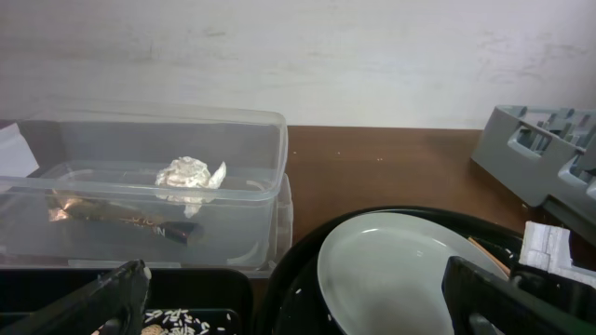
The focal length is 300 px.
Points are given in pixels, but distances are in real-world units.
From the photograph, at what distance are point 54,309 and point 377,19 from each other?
607 millimetres

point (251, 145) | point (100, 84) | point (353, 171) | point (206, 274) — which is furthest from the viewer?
point (100, 84)

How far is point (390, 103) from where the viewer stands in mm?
639

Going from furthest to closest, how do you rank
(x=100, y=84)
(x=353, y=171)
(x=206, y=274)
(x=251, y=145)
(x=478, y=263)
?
(x=100, y=84) → (x=353, y=171) → (x=251, y=145) → (x=478, y=263) → (x=206, y=274)

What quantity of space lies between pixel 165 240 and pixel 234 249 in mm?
62

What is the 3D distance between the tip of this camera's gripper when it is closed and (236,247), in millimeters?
194

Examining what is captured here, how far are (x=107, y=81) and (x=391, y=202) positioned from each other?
0.528 metres

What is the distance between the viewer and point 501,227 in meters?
0.362

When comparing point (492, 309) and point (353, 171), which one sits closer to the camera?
point (492, 309)

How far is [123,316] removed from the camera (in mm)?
83

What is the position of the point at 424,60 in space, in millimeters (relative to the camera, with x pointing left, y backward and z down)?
(-251, -602, -217)

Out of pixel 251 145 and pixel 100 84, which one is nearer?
pixel 251 145

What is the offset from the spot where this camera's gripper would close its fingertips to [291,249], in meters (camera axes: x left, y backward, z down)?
(0.006, -0.206, 0.048)

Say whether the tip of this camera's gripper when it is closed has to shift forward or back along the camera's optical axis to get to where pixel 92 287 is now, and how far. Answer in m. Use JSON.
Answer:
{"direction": "back", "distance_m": 0.022}

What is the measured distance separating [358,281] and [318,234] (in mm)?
62

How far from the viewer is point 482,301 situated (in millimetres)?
76

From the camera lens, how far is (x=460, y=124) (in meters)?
0.687

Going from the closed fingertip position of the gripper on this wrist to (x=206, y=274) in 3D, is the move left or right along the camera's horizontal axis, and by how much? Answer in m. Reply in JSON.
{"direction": "left", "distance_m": 0.074}

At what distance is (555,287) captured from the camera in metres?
0.185

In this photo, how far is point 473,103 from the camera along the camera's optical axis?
66.7cm

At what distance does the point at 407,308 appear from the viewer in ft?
0.902

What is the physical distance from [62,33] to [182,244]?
0.461 meters

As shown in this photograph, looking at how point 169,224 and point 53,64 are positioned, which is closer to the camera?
point 169,224

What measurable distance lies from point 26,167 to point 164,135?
157 millimetres

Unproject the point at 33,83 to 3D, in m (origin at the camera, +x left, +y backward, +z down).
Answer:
(0.464, -0.522, -0.149)

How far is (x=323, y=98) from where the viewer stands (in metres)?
0.611

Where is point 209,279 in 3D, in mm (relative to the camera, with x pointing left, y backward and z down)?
(73, -246, 91)
